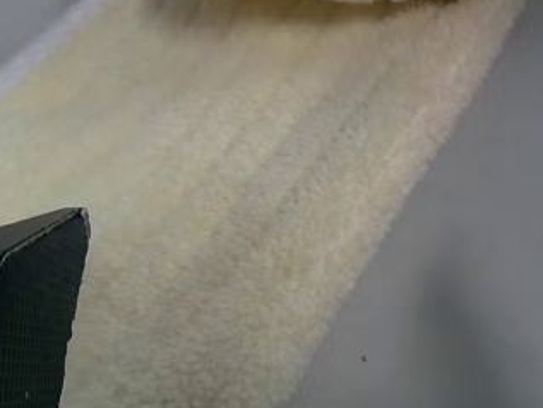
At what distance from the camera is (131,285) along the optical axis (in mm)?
138

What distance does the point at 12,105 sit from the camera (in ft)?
0.599

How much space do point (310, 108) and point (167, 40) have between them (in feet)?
0.172

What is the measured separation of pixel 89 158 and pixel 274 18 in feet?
0.208

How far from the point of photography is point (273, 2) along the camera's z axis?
0.184 m

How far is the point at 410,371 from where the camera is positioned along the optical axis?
125 mm

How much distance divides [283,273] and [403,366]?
0.096 feet

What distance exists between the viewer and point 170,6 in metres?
0.193

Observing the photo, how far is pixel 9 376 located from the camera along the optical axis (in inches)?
2.96

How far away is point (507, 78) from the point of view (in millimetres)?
160

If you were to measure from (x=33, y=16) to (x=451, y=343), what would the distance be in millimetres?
165

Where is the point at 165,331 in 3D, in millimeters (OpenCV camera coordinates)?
(-21, 25, 132)

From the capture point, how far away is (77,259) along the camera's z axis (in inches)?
3.98

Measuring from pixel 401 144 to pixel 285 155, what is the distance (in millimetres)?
26

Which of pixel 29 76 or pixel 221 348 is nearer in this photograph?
pixel 221 348

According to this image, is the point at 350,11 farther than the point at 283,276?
Yes

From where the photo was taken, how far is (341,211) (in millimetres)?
145

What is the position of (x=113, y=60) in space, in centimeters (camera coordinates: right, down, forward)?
(-4.4, -4.0, 18.7)

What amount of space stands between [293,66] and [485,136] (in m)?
0.051

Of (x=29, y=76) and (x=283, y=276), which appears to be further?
(x=29, y=76)

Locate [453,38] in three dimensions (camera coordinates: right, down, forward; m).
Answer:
(0.045, -0.041, 0.166)
